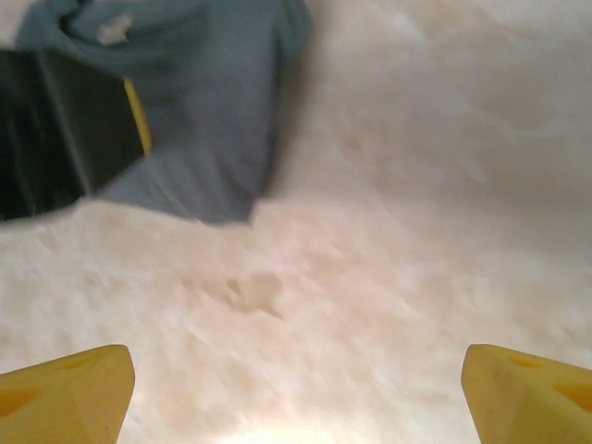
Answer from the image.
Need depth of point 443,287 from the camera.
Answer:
7.4 in
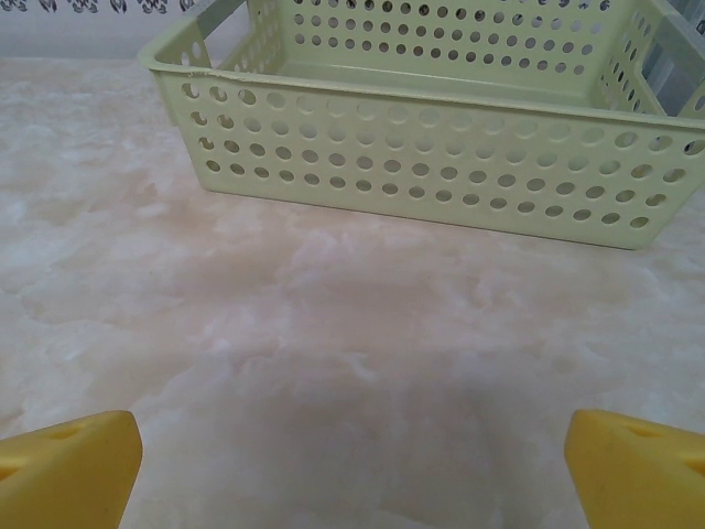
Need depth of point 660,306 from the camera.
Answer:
8.7 in
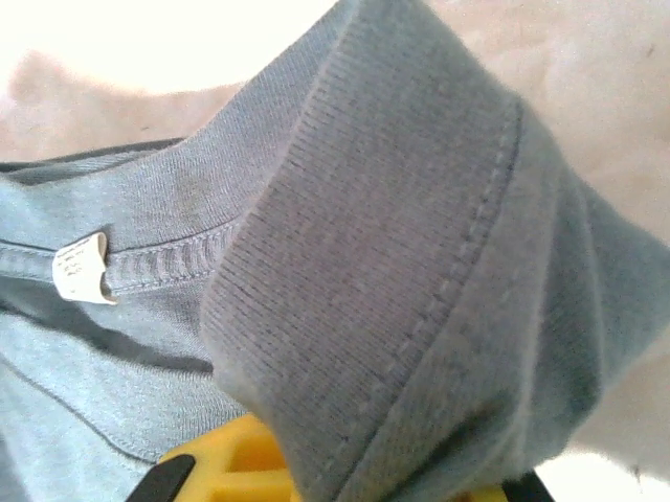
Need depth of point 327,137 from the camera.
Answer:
2.5 in
